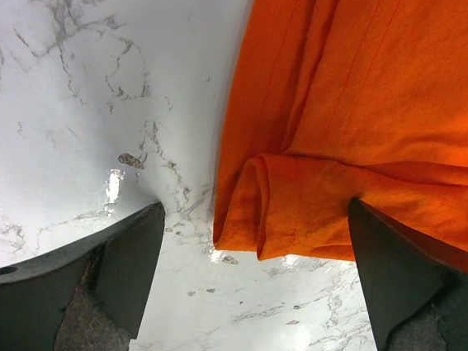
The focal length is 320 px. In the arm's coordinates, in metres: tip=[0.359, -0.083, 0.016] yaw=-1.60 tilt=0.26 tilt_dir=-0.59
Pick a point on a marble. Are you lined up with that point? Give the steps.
Marble: pixel (113, 60)
Spot straight below the gripper: (254, 209)
Error right in the picture ≈ -0.045 m
Error up in the picture ≈ 0.070 m
Picture right, in the arm's axes = (cos(yaw), sin(yaw)) = (cos(-1.60), sin(-1.60)) = (-0.029, -1.000)
Picture up, in the arm's axes = (-sin(yaw), cos(yaw)) = (1.000, -0.029)
Move = error right · picture right + error up · picture up = -0.045 · (-0.029, -1.000) + 0.070 · (1.000, -0.029) = (0.071, 0.043) m
Target = tip + move = (0.359, -0.083) + (0.071, 0.043) = (0.430, -0.040) m
Distance to move = √(0.071² + 0.043²) = 0.083 m
Lined up (within 0.02 m)? 0.083 ≥ 0.02, so no
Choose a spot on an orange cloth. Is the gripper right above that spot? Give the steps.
Orange cloth: pixel (375, 87)
Spot straight below the gripper: (254, 209)
Error right in the picture ≈ 0.044 m
Error up in the picture ≈ 0.057 m
Picture right, in the arm's axes = (cos(yaw), sin(yaw)) = (cos(-1.60), sin(-1.60)) = (-0.029, -1.000)
Picture up, in the arm's axes = (-sin(yaw), cos(yaw)) = (1.000, -0.029)
Move = error right · picture right + error up · picture up = 0.044 · (-0.029, -1.000) + 0.057 · (1.000, -0.029) = (0.056, -0.046) m
Target = tip + move = (0.359, -0.083) + (0.056, -0.046) = (0.415, -0.129) m
Distance to move = √(0.056² + (-0.046)²) = 0.072 m
Lined up (within 0.02 m)? 0.072 ≥ 0.02, so no
